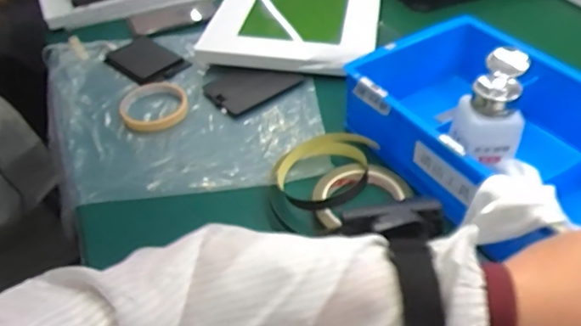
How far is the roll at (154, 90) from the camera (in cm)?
64.3
